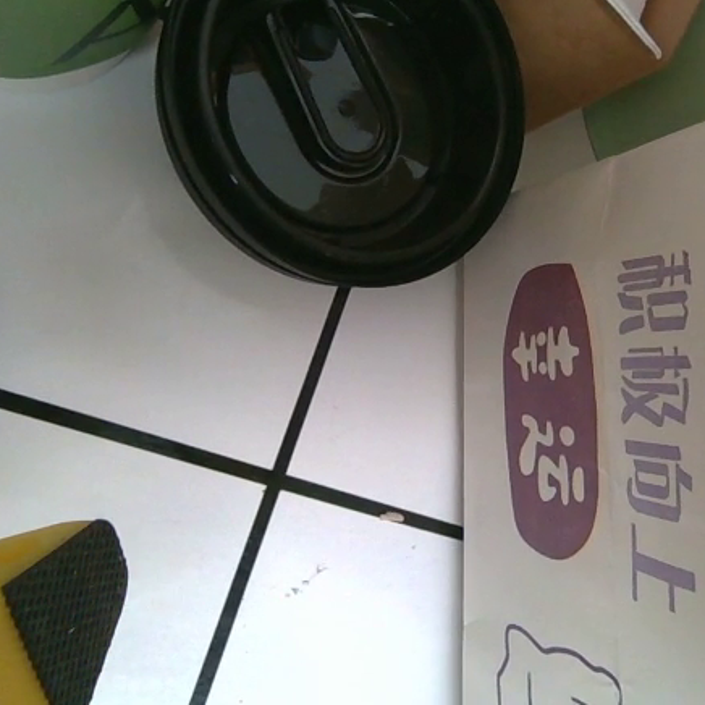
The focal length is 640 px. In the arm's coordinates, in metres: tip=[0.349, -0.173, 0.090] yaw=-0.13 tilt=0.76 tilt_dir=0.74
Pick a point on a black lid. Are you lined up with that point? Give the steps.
Black lid: pixel (340, 83)
Going straight down, the gripper lands at: (262, 479)
Gap right in the picture ≈ 0.011 m
Gap up in the picture ≈ 0.100 m
Picture right, in the arm's axes = (cos(yaw), sin(yaw)) = (cos(-0.13), sin(-0.13)) = (0.992, -0.130)
Picture up, in the arm's axes = (-sin(yaw), cos(yaw)) = (0.130, 0.992)
Move = gap right · picture right + gap up · picture up = 0.011 · (0.992, -0.130) + 0.100 · (0.130, 0.992) = (0.024, 0.098) m
New position = tip + move = (0.349, -0.173) + (0.024, 0.098) = (0.373, -0.075) m
Length of the move = √(0.024² + 0.098²) = 0.101 m
Lined up (within 0.02 m)? 0.101 ≥ 0.02, so no
